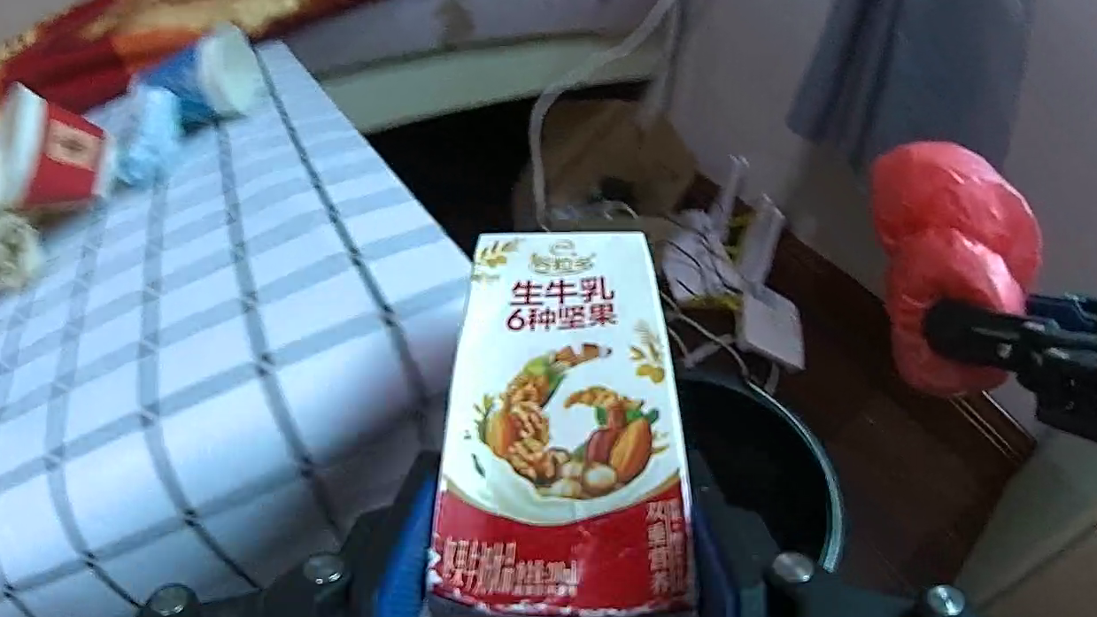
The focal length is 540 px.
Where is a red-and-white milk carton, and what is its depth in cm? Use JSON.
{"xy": [567, 430], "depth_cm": 11.2}
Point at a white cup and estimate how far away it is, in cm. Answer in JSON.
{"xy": [225, 74], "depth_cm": 28.9}
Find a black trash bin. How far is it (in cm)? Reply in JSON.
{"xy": [773, 466], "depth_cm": 42.4}
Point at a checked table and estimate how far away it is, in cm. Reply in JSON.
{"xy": [127, 397], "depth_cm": 14.7}
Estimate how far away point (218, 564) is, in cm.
16.2
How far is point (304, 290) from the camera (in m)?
0.19
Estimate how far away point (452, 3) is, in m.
0.64
